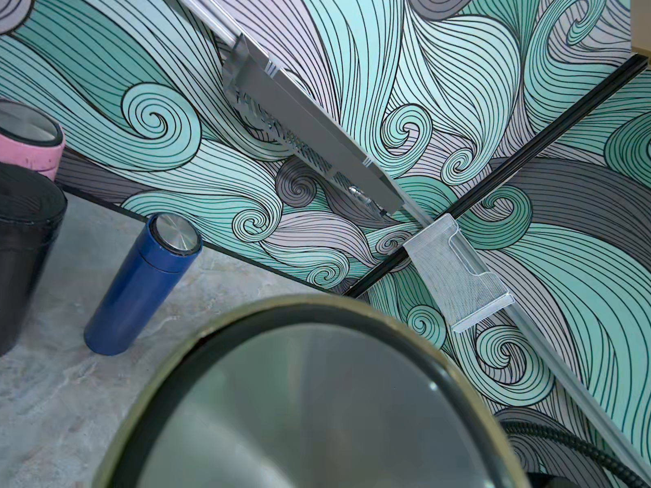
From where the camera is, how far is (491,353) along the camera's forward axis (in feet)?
2.326

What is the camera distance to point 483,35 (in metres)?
0.569

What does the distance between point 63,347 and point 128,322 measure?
9.9 cm

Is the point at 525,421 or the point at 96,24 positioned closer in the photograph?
the point at 96,24

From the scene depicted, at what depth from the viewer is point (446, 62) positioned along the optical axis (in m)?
0.582

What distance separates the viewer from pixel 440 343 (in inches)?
31.29

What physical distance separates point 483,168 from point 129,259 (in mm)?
866

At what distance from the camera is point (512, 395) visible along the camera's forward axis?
2.162ft

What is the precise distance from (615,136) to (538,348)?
50.2cm

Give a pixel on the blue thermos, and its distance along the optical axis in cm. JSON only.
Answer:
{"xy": [142, 279], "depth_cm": 30.5}

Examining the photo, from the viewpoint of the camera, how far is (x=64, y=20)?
37.5cm

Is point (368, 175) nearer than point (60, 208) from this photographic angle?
No

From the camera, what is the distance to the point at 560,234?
700 millimetres

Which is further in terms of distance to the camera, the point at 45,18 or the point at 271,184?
the point at 271,184

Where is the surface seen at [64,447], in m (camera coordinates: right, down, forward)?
(-0.302, 0.220, 0.291)

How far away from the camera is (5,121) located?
24.0 cm

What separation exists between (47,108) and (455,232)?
91.3 cm

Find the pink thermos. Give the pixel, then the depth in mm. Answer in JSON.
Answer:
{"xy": [15, 134], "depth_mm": 239}

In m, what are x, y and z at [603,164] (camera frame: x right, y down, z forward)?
(0.649, -0.175, 0.690)
